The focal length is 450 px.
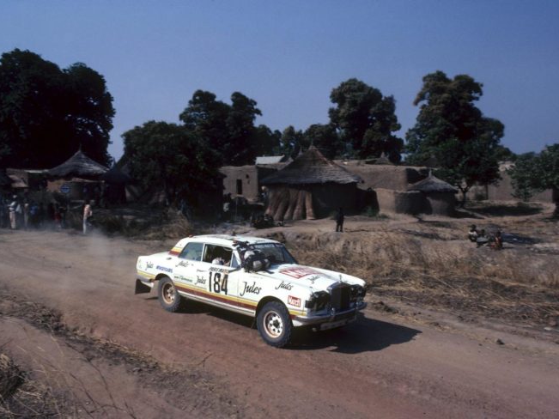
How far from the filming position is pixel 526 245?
20283 mm

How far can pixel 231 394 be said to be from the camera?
5.80 metres

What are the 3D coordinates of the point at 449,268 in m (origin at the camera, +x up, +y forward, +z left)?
(-1.80, 14.07, -5.18)

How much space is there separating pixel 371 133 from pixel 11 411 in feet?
184

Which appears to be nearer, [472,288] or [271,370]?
[271,370]

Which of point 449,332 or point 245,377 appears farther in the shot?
point 449,332

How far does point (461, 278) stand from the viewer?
43.1 ft

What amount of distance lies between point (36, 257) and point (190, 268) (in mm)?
9409

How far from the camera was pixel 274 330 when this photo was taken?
7603 millimetres

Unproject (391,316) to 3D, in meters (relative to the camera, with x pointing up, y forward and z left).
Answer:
(-2.34, 10.03, -2.45)

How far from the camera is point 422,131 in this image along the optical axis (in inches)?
2338

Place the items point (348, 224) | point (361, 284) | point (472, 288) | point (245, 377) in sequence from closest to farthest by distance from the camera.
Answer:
1. point (245, 377)
2. point (361, 284)
3. point (472, 288)
4. point (348, 224)

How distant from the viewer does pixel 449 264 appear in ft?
46.6

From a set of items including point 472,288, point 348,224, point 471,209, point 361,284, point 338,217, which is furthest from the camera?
point 471,209

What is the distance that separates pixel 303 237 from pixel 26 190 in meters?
24.0

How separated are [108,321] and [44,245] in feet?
36.5

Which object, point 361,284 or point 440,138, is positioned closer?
point 361,284

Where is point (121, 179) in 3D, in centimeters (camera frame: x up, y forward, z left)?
(244, 3716, 1306)

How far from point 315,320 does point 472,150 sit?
37190 mm

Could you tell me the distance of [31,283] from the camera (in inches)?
453

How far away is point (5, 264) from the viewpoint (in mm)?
13972

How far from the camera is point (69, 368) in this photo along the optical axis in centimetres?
626

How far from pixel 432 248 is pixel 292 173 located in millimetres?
18214
